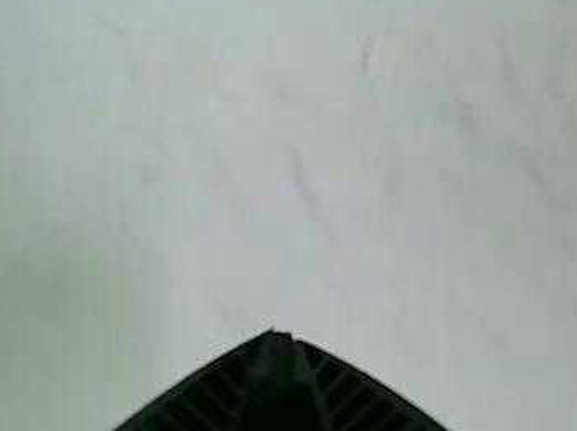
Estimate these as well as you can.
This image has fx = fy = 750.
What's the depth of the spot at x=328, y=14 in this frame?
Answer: The spot at x=328, y=14 sits about 0.267 meters away.
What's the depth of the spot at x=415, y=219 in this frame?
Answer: The spot at x=415, y=219 sits about 0.246 meters away.
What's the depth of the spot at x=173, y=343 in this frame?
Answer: The spot at x=173, y=343 sits about 0.252 meters away.
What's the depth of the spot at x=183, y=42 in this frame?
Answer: The spot at x=183, y=42 sits about 0.274 meters away.
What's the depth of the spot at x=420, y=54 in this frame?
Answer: The spot at x=420, y=54 sits about 0.258 meters away.
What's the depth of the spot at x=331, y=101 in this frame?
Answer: The spot at x=331, y=101 sits about 0.260 meters away.
